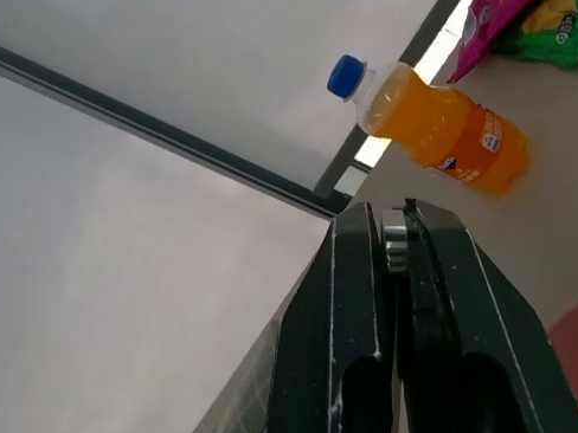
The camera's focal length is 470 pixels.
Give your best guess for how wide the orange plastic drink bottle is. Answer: 54 mm
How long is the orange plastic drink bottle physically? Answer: 161 mm
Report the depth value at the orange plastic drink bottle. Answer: 327 mm
